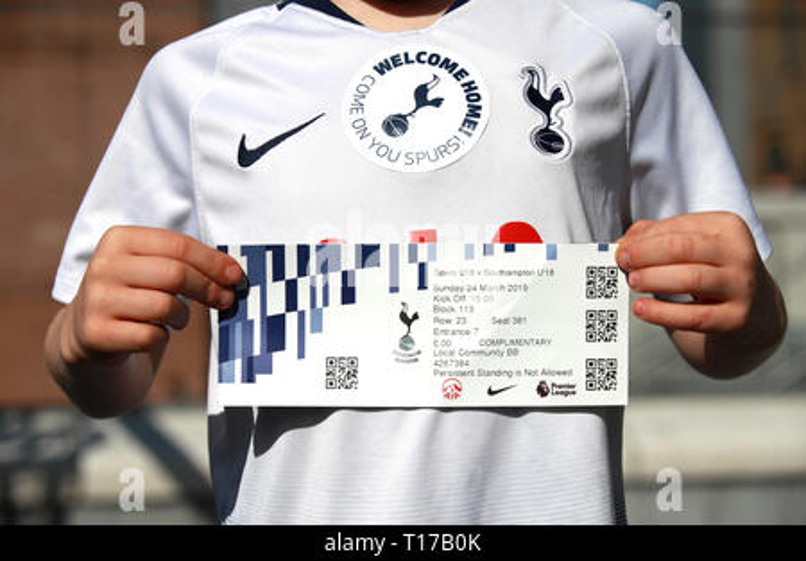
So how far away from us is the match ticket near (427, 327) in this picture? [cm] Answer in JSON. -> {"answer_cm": 70.9}
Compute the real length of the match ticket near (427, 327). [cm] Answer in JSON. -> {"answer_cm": 20.6}
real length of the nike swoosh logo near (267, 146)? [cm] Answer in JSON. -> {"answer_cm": 4.9}
